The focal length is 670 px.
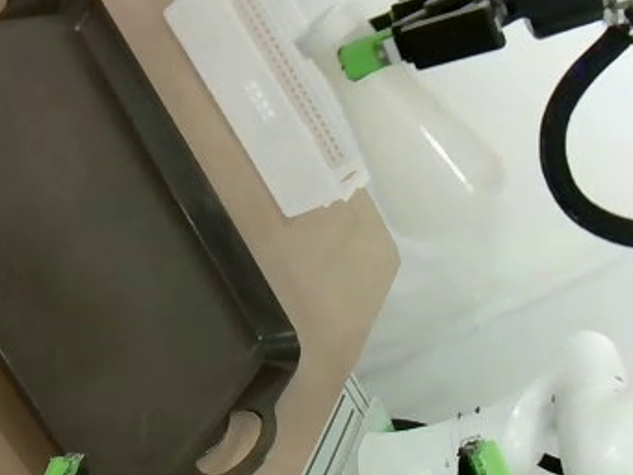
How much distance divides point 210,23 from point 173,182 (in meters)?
0.202

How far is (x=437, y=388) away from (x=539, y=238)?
19.33 inches

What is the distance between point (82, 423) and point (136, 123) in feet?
0.894

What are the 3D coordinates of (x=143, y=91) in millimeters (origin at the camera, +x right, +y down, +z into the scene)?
(-146, -126, 554)

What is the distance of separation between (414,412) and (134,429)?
56.92 inches

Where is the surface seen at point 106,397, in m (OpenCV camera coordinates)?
(-0.135, 0.104, 0.412)

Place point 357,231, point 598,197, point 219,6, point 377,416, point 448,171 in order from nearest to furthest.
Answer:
point 448,171 < point 219,6 < point 357,231 < point 377,416 < point 598,197

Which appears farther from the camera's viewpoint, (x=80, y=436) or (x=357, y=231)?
(x=357, y=231)

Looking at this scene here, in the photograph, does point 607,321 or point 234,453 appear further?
point 607,321

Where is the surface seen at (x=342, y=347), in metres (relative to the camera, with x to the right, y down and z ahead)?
(0.029, 0.120, 0.729)

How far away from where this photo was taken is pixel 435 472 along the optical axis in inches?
34.19

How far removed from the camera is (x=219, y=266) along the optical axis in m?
0.582

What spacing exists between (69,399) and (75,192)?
0.517ft

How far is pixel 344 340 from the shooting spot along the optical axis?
29.24 inches

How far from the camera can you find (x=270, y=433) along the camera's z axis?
49.4cm

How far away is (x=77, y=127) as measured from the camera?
495 millimetres

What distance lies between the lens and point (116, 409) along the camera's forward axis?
416 millimetres

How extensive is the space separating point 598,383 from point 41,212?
27.27 inches

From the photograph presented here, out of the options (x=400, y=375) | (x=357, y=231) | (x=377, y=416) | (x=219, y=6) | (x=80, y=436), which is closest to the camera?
(x=80, y=436)

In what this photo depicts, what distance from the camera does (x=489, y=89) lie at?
1403 mm

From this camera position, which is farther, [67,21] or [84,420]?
[67,21]

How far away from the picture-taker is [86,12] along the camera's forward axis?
53.6 cm

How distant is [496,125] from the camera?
143.0cm
